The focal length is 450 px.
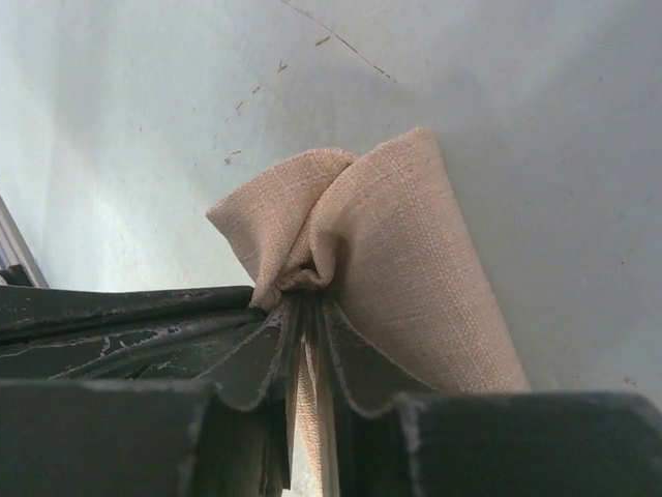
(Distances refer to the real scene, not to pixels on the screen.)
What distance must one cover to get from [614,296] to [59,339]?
0.128 meters

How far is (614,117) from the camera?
0.313 ft

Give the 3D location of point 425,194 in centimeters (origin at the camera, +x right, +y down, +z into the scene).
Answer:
(2.4, -1.4, 11.3)

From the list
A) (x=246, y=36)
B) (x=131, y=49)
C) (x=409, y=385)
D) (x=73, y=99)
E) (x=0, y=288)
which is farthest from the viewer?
(x=73, y=99)

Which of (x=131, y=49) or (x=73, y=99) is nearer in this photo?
(x=131, y=49)

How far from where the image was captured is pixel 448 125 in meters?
0.119

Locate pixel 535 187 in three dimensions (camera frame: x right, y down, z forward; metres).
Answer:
(0.049, -0.014, 0.108)

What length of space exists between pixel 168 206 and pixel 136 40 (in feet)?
0.263

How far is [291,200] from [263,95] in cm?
5.8

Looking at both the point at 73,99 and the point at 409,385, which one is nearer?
the point at 409,385

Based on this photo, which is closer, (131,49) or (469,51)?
(469,51)

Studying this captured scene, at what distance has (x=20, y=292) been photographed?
0.105m

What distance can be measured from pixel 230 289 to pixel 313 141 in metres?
0.058

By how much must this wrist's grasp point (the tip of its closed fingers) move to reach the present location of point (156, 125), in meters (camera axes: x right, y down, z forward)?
(-0.076, -0.076, 0.062)

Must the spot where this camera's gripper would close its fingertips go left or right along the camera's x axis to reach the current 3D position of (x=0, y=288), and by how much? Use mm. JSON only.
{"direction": "left", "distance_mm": 72}

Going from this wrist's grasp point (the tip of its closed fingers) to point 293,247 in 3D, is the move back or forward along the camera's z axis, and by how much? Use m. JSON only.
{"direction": "back", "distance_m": 0.021}

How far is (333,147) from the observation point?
0.474 feet

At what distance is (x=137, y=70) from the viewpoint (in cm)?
21.3

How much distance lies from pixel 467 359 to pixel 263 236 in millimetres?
64

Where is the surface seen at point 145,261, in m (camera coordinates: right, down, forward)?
(-0.105, 0.007, 0.246)

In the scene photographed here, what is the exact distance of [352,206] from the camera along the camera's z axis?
0.118 meters

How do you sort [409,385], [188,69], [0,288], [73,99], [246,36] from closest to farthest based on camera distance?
[409,385], [0,288], [246,36], [188,69], [73,99]

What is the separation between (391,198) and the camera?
114mm

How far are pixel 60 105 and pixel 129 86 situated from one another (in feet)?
0.321

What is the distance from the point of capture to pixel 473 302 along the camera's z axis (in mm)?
115

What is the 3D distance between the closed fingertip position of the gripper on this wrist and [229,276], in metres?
0.060

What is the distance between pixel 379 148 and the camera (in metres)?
0.115
